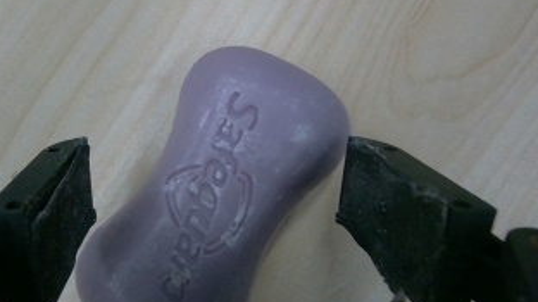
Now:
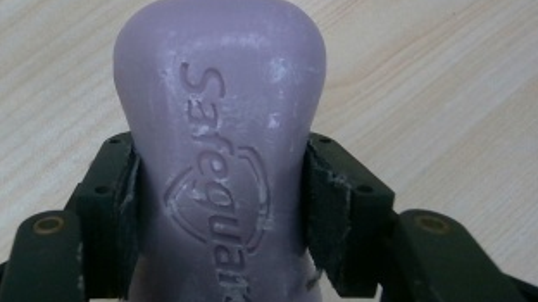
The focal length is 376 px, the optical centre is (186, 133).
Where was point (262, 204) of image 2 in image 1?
moved
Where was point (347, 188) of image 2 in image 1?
on the gripper
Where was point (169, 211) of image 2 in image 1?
moved
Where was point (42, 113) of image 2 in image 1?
hidden
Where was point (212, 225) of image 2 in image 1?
moved
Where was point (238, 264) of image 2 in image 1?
moved
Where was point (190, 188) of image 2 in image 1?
moved
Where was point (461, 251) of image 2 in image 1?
on the gripper
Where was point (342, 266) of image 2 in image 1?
on the gripper
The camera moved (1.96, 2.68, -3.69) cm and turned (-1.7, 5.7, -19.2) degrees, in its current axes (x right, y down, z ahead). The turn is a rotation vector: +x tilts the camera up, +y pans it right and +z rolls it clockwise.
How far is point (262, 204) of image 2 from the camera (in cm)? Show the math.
Same point in image 1: it moved, so can't triangulate
Depth ≈ 8.1 cm
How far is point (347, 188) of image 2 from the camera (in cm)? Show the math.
Same point in image 1: it moves with the camera, so can't triangulate
Depth ≈ 7.2 cm
